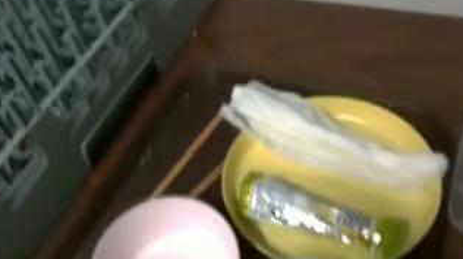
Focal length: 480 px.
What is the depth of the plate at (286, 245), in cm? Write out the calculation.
Actual size ≈ 17.2 cm
Opposite edges: (221, 187), (423, 236)
Size in pixels = sqrt((423 - 221)^2 + (236 - 187)^2) = 208 px
Distance = focal length * actual size / size in pixels = 480 * 17.2 / 208 = 39.7 cm
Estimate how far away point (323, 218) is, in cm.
39.2
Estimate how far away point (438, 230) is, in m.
0.38
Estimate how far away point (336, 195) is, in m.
0.42
